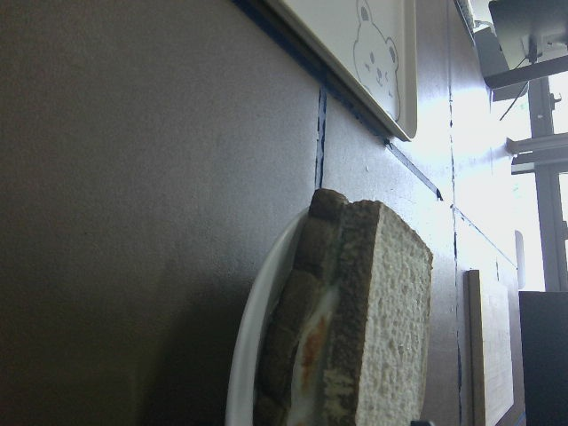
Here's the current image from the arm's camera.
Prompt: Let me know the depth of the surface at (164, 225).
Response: 169 mm

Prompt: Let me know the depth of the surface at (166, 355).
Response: 164 mm

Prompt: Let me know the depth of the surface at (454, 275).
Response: 575 mm

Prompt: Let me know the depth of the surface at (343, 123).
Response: 317 mm

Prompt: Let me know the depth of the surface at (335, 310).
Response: 169 mm

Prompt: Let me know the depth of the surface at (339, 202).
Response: 183 mm

